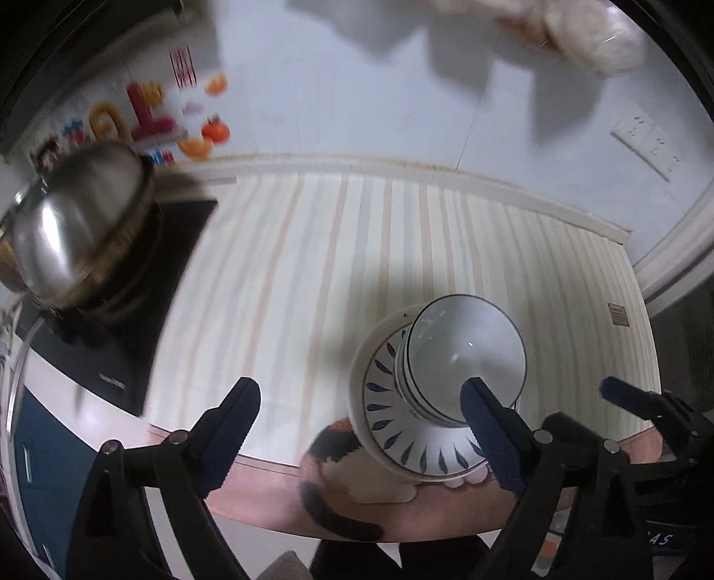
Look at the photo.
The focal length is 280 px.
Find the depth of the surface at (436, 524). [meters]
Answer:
0.236 meters
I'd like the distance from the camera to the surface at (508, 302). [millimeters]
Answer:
368 millimeters
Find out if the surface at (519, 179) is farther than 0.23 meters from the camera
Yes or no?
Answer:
yes
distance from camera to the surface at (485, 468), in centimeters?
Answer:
26.6 centimeters
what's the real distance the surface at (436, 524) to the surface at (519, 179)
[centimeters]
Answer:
56.9 centimeters
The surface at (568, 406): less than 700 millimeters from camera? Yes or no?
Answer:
yes
